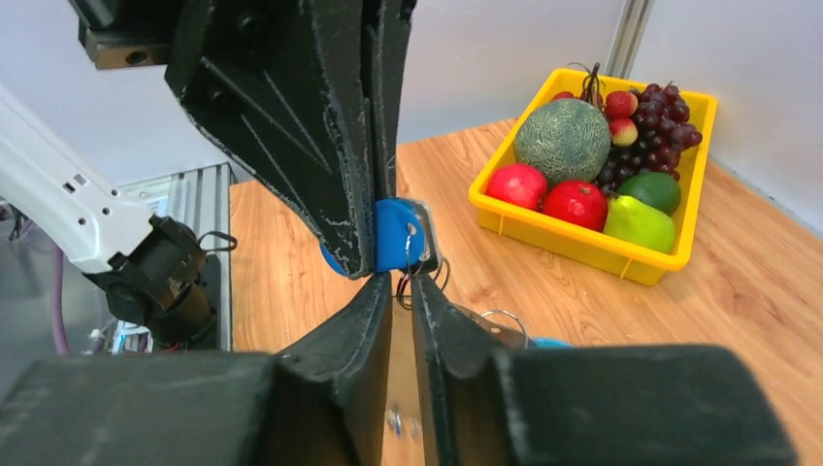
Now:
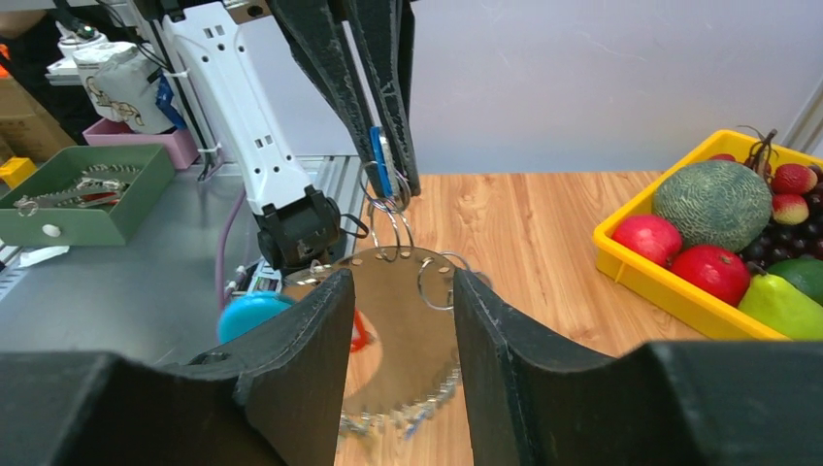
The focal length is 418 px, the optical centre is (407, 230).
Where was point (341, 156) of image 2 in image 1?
[191, 171]
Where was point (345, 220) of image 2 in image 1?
[213, 239]
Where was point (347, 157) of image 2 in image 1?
[200, 171]
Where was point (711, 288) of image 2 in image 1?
[579, 220]
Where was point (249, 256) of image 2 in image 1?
[104, 316]
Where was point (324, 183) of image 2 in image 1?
[179, 207]
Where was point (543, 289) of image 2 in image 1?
hidden
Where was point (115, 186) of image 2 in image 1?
out of view
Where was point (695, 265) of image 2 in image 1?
[562, 202]
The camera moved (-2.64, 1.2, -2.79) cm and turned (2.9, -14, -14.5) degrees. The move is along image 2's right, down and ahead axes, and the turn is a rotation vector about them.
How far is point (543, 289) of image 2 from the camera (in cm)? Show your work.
In image 1: hidden, so can't triangulate
Estimated depth ~ 52.5 cm
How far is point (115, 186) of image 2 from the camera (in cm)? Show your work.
In image 1: out of view, so can't triangulate
Estimated depth ~ 70.6 cm
